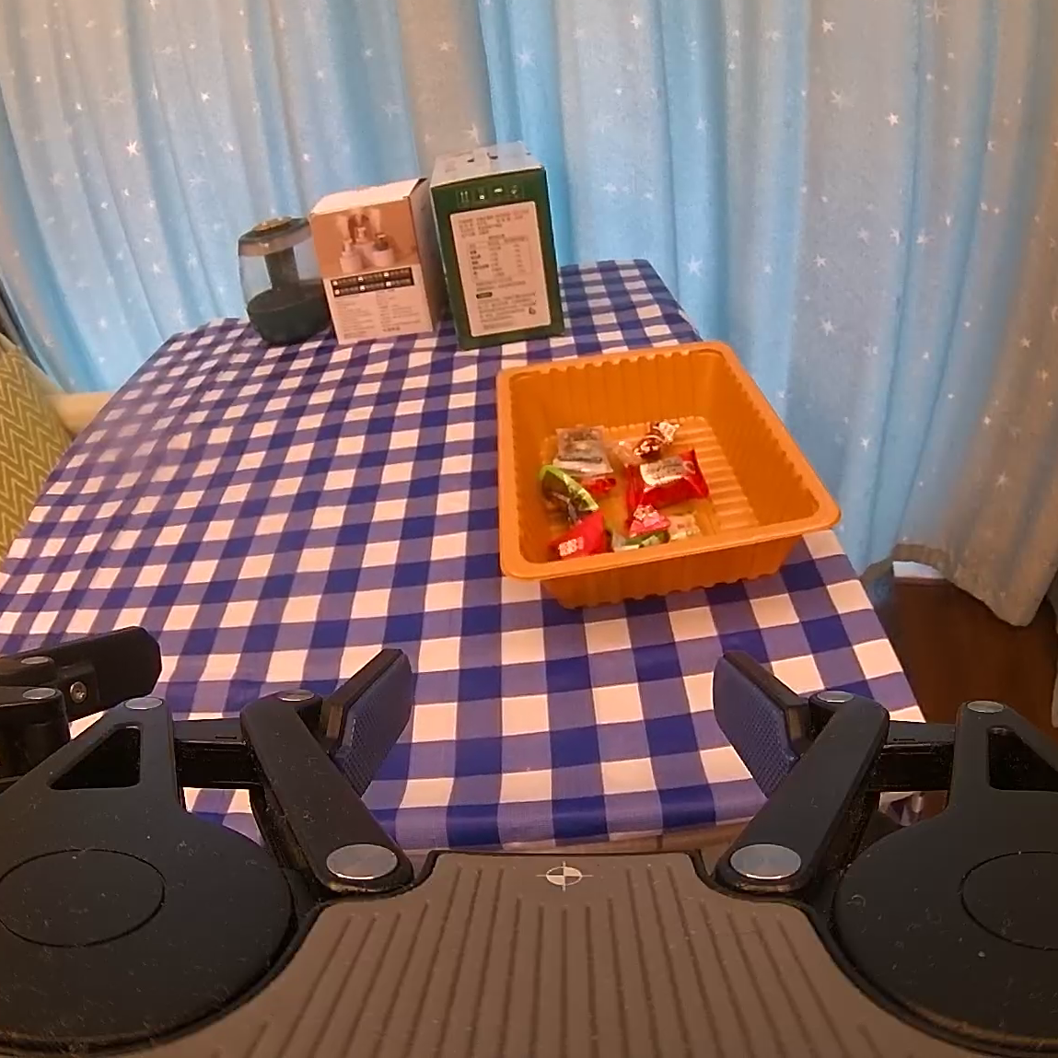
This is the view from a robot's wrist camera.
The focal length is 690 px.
width across the orange tray at (x=777, y=442) (millimetres):
215
